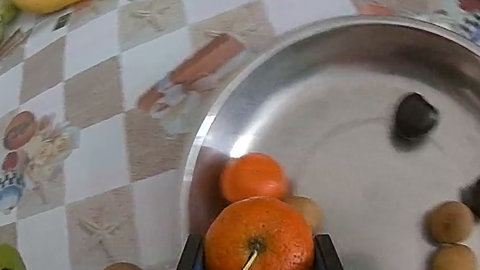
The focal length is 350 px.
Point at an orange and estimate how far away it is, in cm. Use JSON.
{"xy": [264, 230], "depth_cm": 10.7}
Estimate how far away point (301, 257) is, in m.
0.107
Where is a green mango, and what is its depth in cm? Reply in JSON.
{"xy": [2, 256], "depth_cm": 15.1}
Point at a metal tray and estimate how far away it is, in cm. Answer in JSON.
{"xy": [316, 102], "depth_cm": 23.5}
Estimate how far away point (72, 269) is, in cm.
23.8
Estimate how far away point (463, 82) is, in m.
0.203
